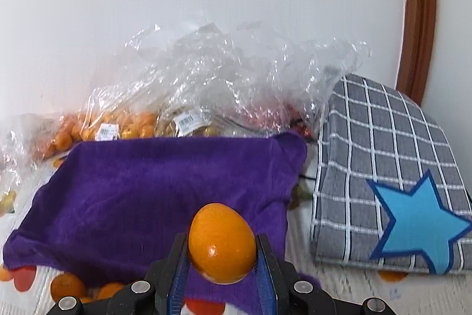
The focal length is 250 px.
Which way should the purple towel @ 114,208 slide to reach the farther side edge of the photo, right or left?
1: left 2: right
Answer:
2
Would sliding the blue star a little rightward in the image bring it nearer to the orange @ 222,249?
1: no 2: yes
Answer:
1
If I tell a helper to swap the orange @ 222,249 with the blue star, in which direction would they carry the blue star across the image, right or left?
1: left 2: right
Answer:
1
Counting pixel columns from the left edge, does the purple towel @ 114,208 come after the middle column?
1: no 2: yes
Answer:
1
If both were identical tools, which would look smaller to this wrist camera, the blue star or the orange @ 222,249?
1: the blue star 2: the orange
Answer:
1
